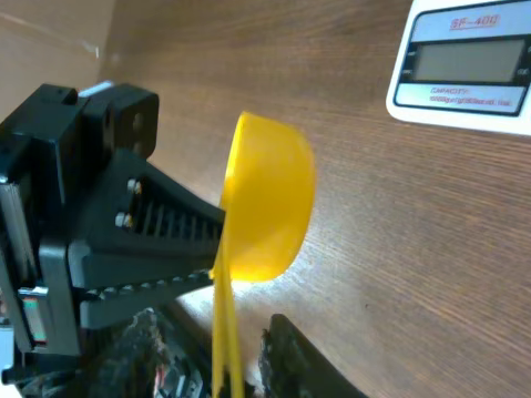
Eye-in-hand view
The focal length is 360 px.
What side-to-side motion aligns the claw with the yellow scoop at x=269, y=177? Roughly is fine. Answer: Just about 2 centimetres right.
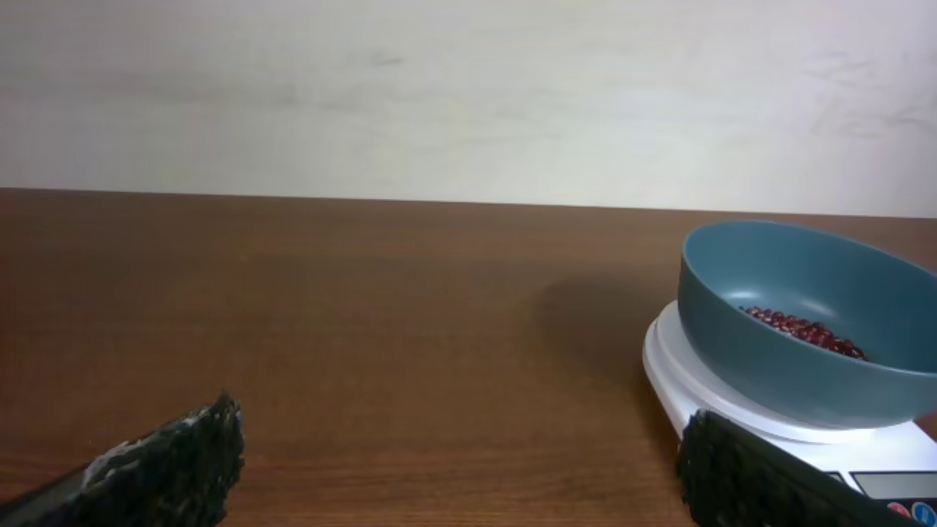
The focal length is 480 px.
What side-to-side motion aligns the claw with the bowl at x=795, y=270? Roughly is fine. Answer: Just about 25 centimetres right.
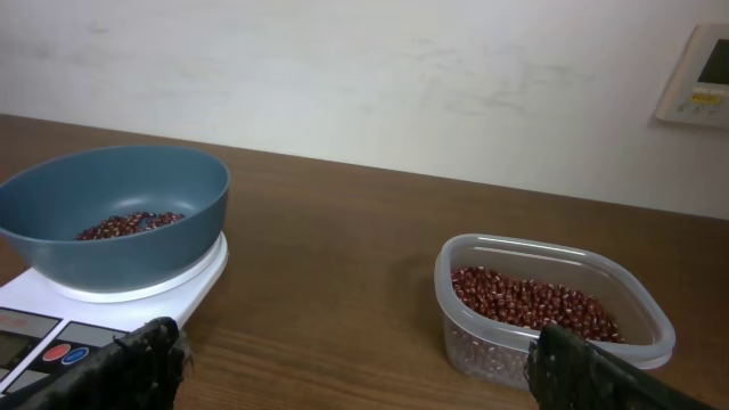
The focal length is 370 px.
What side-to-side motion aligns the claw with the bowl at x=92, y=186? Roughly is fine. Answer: Just about 26 centimetres left.
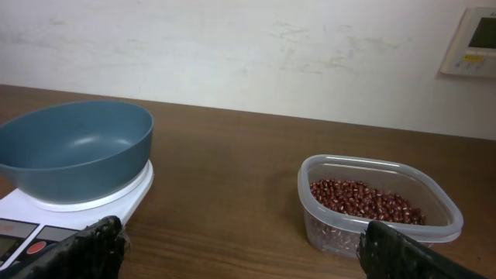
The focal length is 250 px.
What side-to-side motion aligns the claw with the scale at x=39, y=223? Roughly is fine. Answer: Just about 23 centimetres left.
